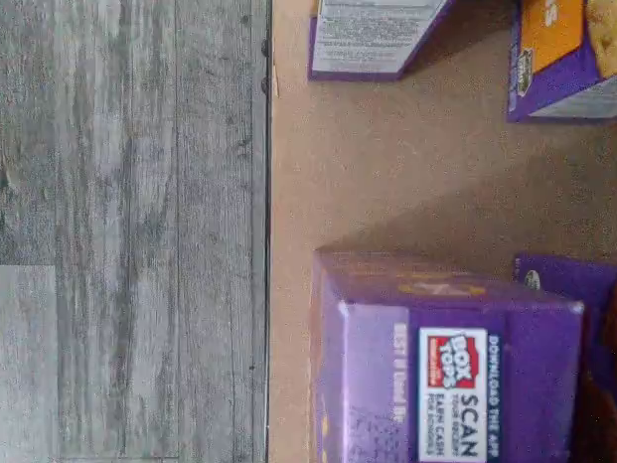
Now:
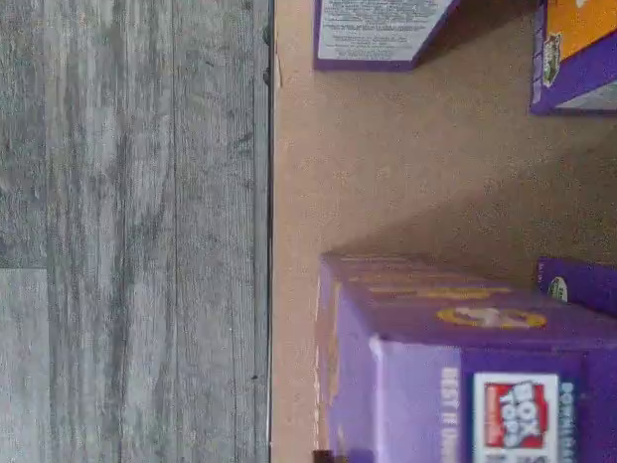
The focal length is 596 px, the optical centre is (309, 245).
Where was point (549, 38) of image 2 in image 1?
[523, 52]
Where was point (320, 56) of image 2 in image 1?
[314, 68]
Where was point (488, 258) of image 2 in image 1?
[469, 254]
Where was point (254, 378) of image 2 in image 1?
[252, 368]
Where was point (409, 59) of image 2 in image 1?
[395, 71]
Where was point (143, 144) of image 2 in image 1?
[147, 148]
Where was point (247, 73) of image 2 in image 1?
[246, 82]
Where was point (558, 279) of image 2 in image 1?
[532, 272]
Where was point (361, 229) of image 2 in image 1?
[352, 227]
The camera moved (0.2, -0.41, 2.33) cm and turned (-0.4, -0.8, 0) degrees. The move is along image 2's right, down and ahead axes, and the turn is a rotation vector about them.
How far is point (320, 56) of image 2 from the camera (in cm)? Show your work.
Same point in image 1: (314, 68)
Lens distortion: small
Without the rotation = (314, 68) rotated by (0.4, 0.8, 0) degrees = (322, 63)
Parallax in y = 63 - 56 = 7 px, too small to triangulate
Estimated depth ≈ 26.1 cm
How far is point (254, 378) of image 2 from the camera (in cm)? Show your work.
Same point in image 1: (252, 368)
Lens distortion: small
Without the rotation = (252, 368) rotated by (0.4, 0.8, 0) degrees = (260, 364)
Parallax in y = 364 - 378 = -14 px
Pixels from centre = 364 - 245 = 119 px
Depth = (focal length × move down - pixels from centre × move ahead) / parallax = (596 × (-0.41) - 119 × 2.33) / (-14) = (-244.36 - 277.27) / (-14) = -521.63 / (-14) = 37.3 cm
